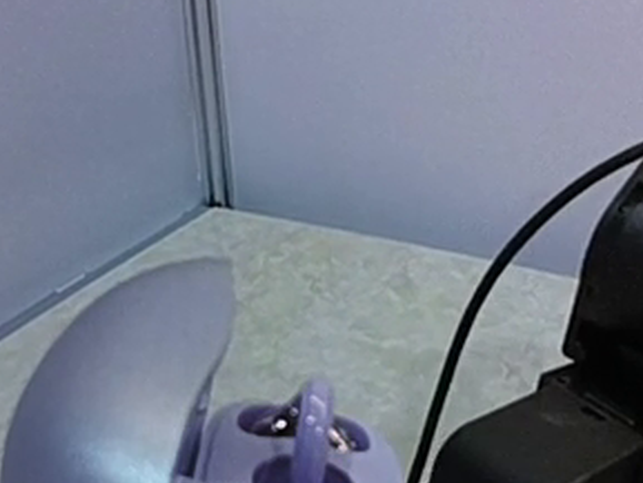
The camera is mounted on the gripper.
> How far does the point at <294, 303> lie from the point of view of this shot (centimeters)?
73.6 cm
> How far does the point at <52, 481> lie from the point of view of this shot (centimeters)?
7.2 cm
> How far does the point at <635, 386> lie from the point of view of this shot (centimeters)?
21.8 cm
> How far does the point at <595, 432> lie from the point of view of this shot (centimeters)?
19.8 cm
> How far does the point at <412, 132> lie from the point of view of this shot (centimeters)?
87.6 cm
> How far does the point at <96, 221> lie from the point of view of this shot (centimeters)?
84.4 cm
